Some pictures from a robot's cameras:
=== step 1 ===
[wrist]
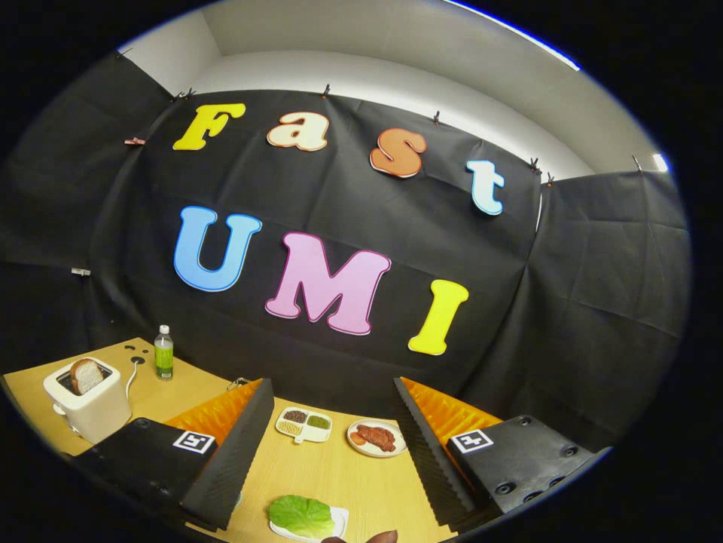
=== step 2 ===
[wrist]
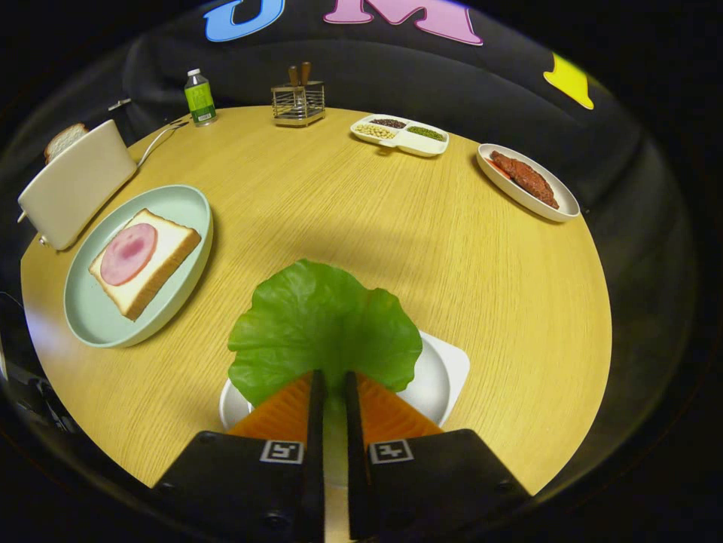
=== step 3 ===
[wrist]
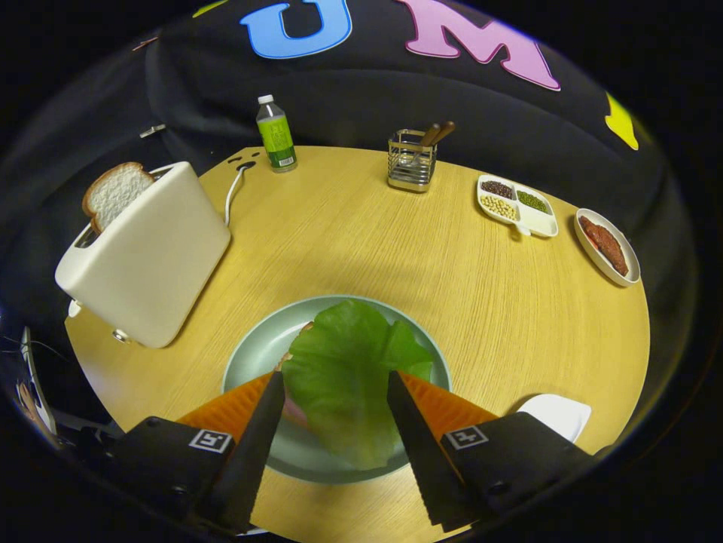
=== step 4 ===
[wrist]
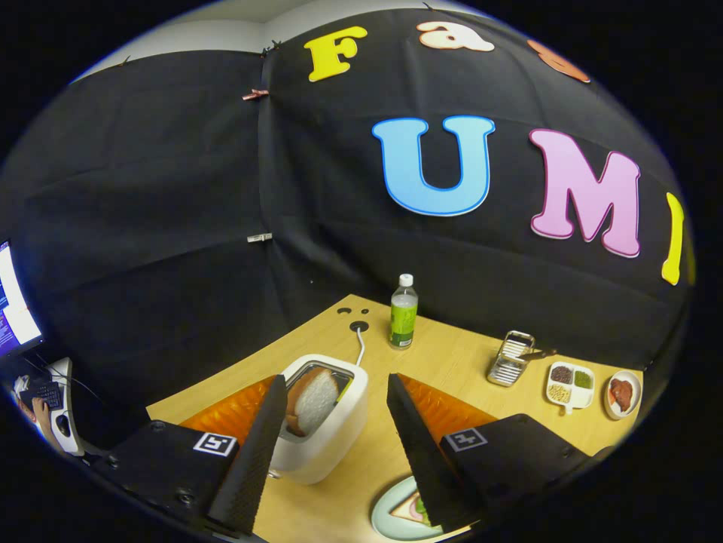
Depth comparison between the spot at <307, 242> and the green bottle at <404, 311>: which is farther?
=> The farther one is the spot at <307, 242>.
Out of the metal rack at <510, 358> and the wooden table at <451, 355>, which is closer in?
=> The metal rack, it seems.
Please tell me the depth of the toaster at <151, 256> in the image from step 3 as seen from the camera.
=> Estimated at 7 in.
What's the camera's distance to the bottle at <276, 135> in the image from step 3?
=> Somewhere near 16 in.
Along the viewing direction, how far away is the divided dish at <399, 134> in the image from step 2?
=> 13 in from the camera.
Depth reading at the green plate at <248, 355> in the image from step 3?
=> Somewhere near 8 in.
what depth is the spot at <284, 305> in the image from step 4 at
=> Somewhere near 40 in.
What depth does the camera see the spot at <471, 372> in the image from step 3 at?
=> The depth is 8 in.
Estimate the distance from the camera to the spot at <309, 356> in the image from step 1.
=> Depth: 29 in.
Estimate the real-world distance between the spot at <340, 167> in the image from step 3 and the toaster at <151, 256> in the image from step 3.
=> I get 16 in.
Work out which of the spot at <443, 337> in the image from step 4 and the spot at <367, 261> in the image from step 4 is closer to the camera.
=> The closer one is the spot at <443, 337> in the image from step 4.
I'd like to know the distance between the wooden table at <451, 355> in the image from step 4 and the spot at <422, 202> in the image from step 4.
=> Best guess: 18 in.
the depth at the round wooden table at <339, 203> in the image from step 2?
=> Somewhere near 10 in.
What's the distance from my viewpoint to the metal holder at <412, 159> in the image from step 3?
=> Maybe 14 in.
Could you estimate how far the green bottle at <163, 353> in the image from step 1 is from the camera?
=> Looks like 20 in.
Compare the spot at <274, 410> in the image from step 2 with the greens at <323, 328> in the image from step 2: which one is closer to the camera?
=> The spot at <274, 410> in the image from step 2 is closer.
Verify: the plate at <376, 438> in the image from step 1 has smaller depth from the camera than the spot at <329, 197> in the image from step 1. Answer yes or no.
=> Yes
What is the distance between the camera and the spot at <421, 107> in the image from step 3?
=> About 16 in.
